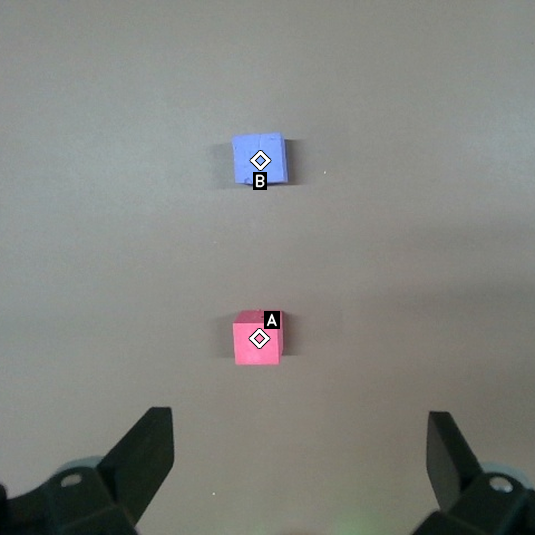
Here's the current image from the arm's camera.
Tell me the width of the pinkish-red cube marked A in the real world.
About 2.7 in.

